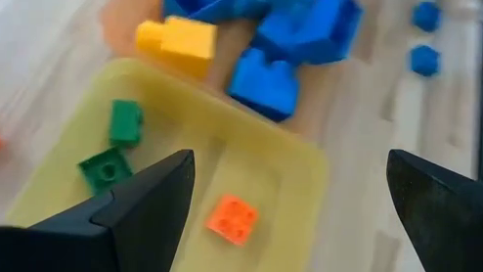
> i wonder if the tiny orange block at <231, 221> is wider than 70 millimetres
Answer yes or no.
no
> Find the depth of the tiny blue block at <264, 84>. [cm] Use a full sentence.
The depth of the tiny blue block at <264, 84> is 29.9 centimetres.
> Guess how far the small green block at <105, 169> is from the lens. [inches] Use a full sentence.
The z-distance from the camera to the small green block at <105, 169> is 9.4 inches.
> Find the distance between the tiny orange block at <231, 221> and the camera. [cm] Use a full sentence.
The camera is separated from the tiny orange block at <231, 221> by 26.3 centimetres.
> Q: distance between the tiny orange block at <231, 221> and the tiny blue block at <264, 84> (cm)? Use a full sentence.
Between the tiny orange block at <231, 221> and the tiny blue block at <264, 84>, the distance is 12.5 centimetres.
